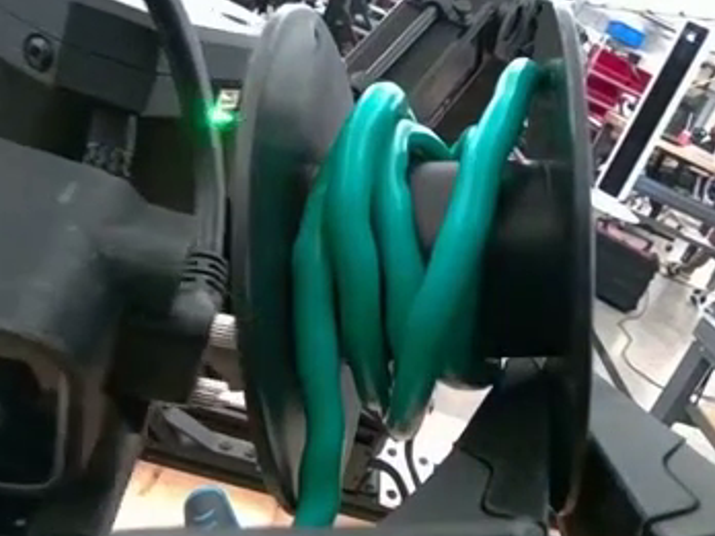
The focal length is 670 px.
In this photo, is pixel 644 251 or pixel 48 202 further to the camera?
pixel 644 251

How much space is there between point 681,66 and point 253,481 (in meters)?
3.07

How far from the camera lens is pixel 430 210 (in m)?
0.10

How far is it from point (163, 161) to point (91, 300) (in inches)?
2.91

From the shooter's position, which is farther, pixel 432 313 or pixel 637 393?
pixel 637 393

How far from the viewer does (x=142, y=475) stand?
0.51 meters

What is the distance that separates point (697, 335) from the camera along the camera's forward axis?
6.032 feet

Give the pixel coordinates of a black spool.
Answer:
(282, 265)

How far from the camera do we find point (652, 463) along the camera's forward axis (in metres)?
0.07

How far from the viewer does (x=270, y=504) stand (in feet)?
1.70

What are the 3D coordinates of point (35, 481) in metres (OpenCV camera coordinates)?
(-0.049, 0.034, 0.114)

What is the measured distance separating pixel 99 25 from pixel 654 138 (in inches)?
129.49

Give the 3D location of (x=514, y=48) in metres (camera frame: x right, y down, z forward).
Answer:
(0.079, -0.110, 0.326)

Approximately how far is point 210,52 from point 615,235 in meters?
4.03

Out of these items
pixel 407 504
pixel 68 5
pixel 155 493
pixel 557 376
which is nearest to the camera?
pixel 407 504

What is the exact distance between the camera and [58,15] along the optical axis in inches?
5.59

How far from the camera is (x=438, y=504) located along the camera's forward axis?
0.199ft

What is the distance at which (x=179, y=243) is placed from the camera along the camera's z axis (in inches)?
4.07
